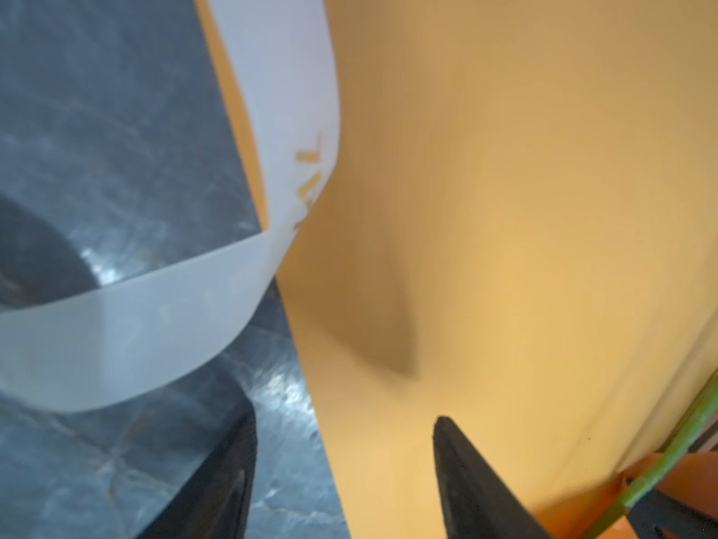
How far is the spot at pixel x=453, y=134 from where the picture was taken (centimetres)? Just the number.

9.1

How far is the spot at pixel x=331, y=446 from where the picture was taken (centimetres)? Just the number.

11.2

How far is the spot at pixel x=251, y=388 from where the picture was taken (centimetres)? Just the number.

9.3

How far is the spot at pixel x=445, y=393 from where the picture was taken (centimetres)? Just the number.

12.6

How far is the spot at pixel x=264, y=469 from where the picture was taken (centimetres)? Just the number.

10.4

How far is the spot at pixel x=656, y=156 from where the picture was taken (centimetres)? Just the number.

12.6

